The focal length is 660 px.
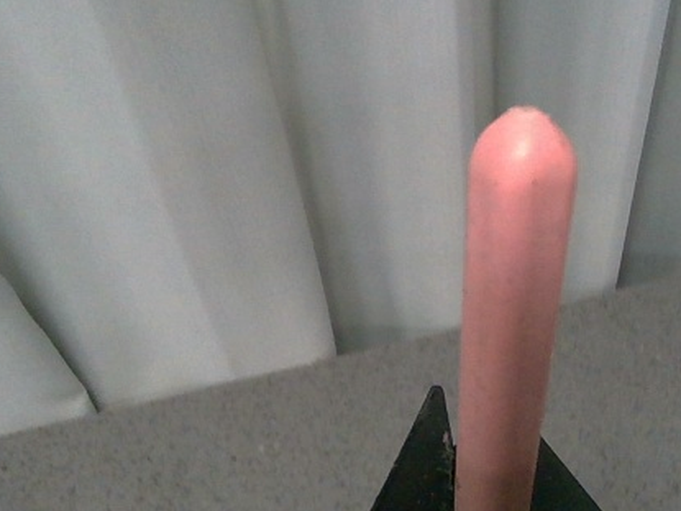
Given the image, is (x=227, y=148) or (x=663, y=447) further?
(x=663, y=447)

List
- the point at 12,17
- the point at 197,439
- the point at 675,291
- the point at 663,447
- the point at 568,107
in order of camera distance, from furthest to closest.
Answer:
the point at 675,291
the point at 197,439
the point at 568,107
the point at 663,447
the point at 12,17

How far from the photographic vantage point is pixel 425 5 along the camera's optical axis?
31.9cm

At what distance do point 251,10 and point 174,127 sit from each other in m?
0.067

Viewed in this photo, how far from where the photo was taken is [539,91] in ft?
1.340

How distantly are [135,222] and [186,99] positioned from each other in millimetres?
87

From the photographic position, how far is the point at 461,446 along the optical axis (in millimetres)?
70

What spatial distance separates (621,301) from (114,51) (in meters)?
0.369

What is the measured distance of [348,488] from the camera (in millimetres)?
387

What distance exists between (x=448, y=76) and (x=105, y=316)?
0.263 m

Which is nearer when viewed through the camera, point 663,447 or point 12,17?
point 12,17

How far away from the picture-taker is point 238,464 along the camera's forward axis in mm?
412

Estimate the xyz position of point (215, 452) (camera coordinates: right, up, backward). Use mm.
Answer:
(-78, -125, -421)

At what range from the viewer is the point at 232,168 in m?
0.353

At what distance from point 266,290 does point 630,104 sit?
24.8cm

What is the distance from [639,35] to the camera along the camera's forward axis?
349 millimetres

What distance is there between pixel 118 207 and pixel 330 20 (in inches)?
6.00

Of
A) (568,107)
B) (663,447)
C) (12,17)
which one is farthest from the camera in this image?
(568,107)

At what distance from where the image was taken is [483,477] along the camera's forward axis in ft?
0.222

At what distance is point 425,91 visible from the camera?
354 millimetres

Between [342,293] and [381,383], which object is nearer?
[381,383]

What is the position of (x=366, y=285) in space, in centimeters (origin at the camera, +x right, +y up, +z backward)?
(1.9, -2.1, -47.1)

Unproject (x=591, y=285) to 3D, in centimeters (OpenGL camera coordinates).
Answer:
(19.2, -2.3, -48.5)
